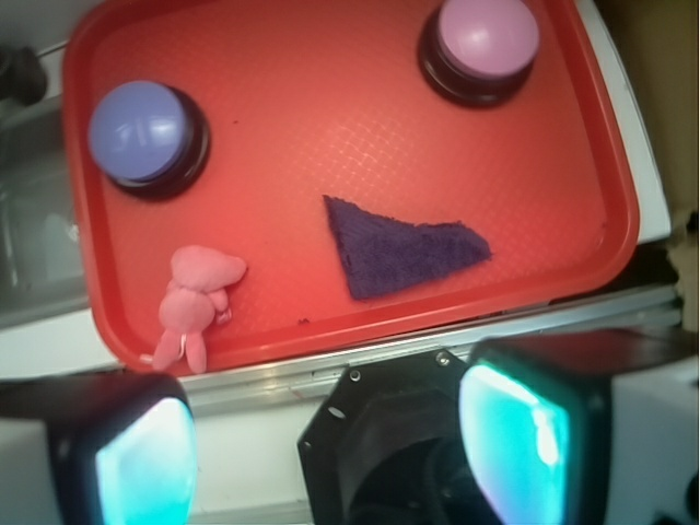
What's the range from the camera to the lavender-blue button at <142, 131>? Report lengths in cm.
Maybe 23.9 cm.
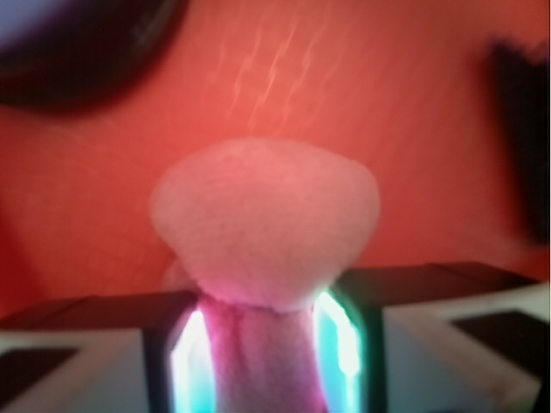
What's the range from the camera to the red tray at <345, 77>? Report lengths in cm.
Maybe 9.2 cm.
